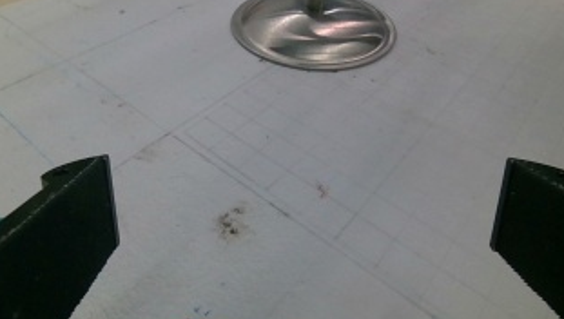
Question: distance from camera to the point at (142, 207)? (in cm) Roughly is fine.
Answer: Roughly 21 centimeters.

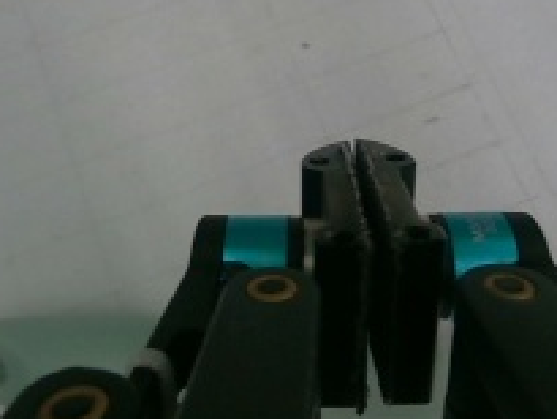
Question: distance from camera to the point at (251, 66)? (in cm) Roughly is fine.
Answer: Roughly 17 centimeters.

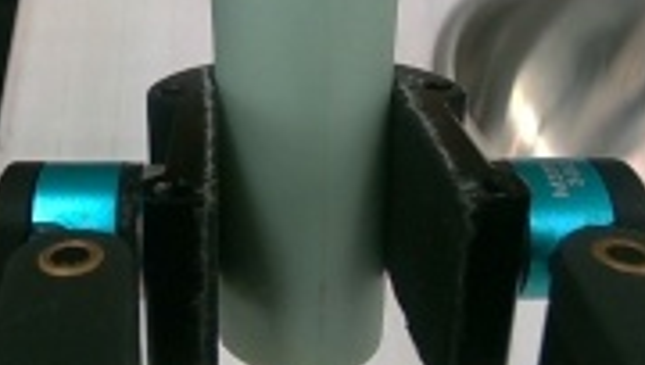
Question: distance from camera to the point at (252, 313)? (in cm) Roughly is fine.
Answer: Roughly 11 centimeters.

